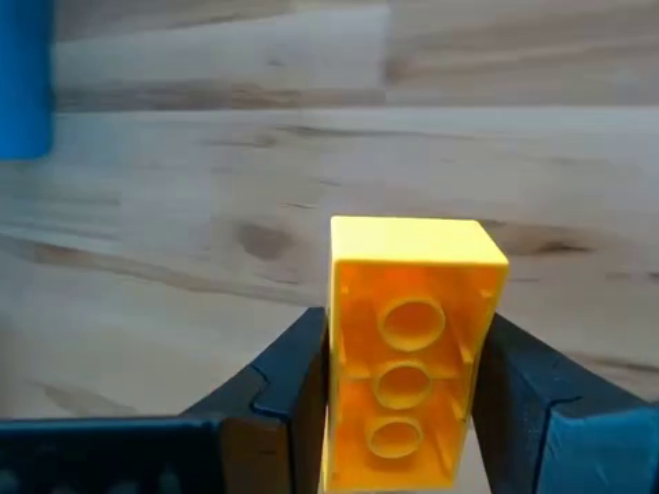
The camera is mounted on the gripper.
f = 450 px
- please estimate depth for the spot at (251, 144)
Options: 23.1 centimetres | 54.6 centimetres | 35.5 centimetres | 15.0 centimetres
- 23.1 centimetres
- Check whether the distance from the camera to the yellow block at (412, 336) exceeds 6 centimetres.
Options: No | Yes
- Yes
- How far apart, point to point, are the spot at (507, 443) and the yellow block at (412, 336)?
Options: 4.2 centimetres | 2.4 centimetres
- 2.4 centimetres
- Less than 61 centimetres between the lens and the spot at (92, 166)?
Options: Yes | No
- Yes
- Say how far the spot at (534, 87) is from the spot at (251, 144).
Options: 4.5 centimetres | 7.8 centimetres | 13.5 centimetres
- 13.5 centimetres
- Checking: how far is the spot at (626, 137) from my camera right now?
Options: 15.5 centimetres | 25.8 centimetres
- 15.5 centimetres
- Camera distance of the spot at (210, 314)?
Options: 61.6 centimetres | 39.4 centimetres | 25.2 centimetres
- 25.2 centimetres
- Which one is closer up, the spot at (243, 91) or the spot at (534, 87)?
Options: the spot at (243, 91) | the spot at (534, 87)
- the spot at (534, 87)
